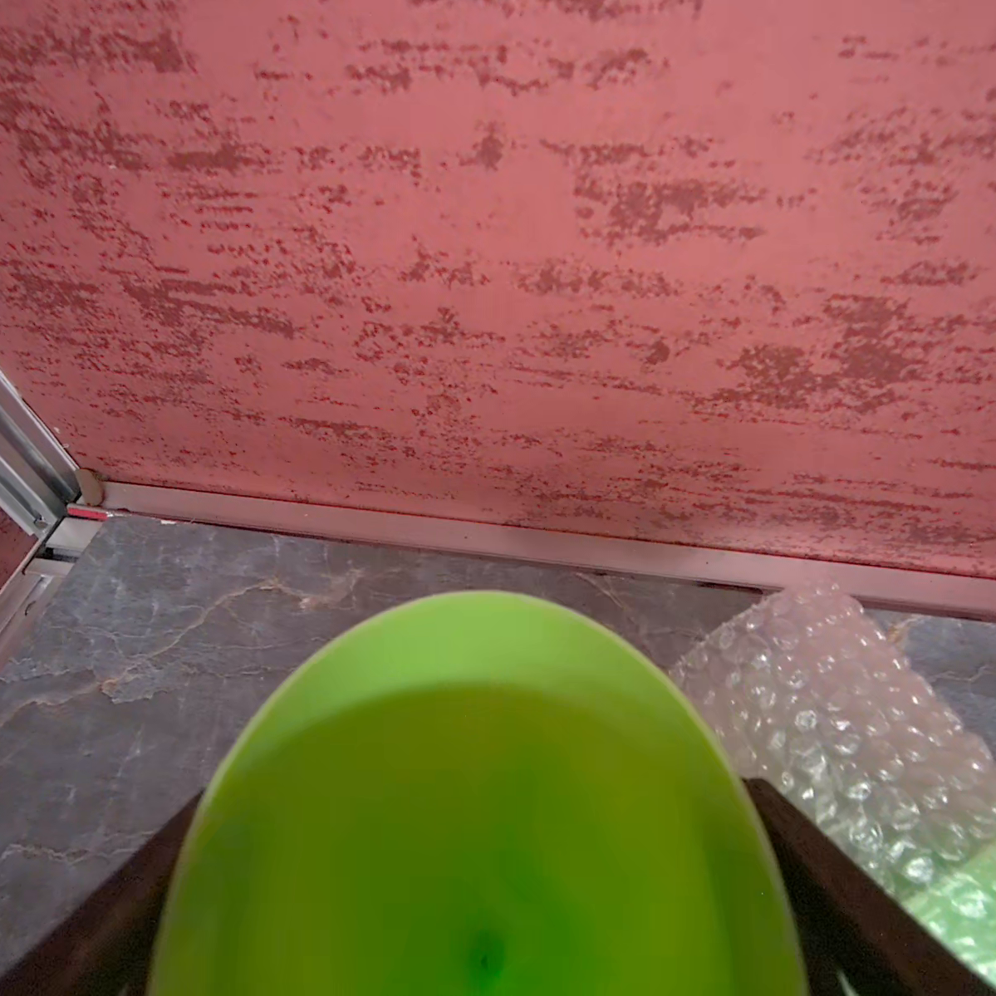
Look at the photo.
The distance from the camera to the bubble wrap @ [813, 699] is 0.16 metres.
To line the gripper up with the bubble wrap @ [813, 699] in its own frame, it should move 0.09 metres right and 0.03 metres down.
